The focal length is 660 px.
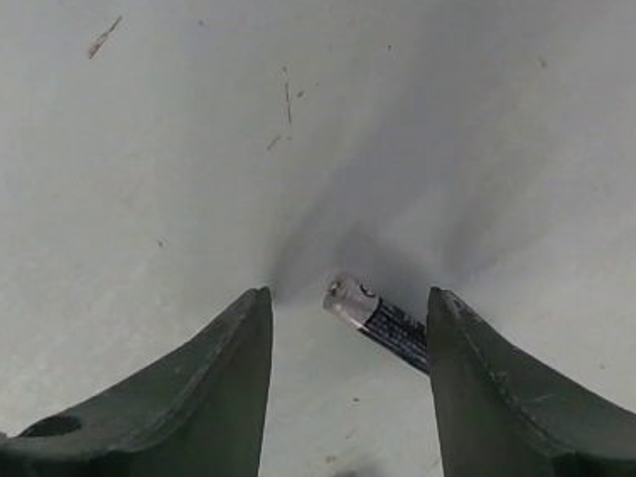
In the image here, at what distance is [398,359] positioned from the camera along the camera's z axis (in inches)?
6.46

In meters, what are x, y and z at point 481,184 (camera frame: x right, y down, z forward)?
(0.037, -0.012, 0.148)

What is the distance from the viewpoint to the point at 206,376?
9.3 centimetres

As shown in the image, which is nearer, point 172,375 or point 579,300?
point 172,375

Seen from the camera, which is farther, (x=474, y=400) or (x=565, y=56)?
(x=565, y=56)

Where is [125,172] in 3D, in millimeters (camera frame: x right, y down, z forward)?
(-42, -14, 146)

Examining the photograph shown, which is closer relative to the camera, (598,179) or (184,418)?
(184,418)

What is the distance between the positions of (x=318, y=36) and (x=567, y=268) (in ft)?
0.26

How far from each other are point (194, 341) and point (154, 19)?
0.07 meters

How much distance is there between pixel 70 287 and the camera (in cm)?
15.5

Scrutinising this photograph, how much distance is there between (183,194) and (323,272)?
1.43 inches

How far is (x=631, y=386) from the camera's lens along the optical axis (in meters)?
0.17

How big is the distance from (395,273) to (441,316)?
31mm

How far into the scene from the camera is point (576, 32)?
5.35 inches

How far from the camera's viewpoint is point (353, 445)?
173 mm

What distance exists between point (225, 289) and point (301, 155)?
37mm

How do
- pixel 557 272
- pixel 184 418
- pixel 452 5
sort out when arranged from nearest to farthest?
pixel 184 418, pixel 452 5, pixel 557 272

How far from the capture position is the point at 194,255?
15.3cm

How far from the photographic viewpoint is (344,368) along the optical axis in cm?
16.5

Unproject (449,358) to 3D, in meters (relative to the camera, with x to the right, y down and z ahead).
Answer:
(0.023, 0.020, 0.112)

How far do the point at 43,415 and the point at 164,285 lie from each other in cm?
4.8

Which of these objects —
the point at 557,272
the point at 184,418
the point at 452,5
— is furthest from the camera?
the point at 557,272

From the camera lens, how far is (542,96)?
141mm
